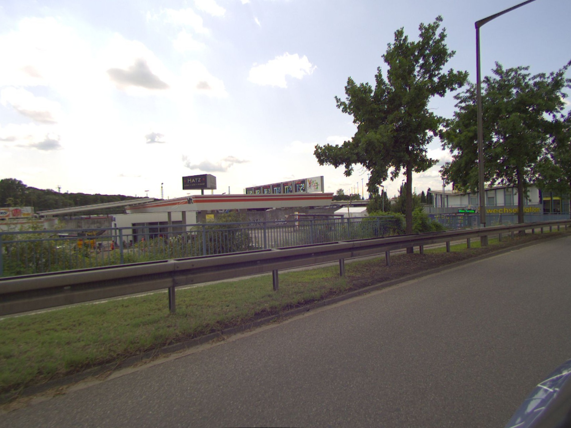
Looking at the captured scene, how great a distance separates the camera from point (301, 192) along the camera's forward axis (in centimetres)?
2570

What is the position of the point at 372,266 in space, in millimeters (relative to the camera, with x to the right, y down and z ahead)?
(2045, 1209, 8568)

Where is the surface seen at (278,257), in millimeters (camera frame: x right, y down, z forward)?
(-117, 672, 5742)

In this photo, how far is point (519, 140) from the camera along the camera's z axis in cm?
1786

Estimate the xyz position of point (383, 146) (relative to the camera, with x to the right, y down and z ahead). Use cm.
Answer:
(250, -168, 922)

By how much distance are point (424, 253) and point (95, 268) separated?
8654 mm

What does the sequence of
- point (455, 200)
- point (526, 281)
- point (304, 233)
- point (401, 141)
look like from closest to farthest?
1. point (526, 281)
2. point (401, 141)
3. point (304, 233)
4. point (455, 200)

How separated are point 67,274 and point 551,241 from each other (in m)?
20.0

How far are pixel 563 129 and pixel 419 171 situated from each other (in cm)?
1156

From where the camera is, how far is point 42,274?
23.2ft

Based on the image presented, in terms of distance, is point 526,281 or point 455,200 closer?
point 526,281

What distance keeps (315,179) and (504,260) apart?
1456cm

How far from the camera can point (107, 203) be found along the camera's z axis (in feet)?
102

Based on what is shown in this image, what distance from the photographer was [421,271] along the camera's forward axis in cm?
827

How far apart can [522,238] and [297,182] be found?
14020 mm

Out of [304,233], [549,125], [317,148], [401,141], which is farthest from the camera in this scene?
[549,125]

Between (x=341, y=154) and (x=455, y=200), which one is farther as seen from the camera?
(x=455, y=200)

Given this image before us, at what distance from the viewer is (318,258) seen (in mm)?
6431

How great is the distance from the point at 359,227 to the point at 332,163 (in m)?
5.39

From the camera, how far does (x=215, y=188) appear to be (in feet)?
108

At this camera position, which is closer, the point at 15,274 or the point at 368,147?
the point at 15,274

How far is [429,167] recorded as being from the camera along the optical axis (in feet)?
41.2

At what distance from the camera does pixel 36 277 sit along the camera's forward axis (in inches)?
255
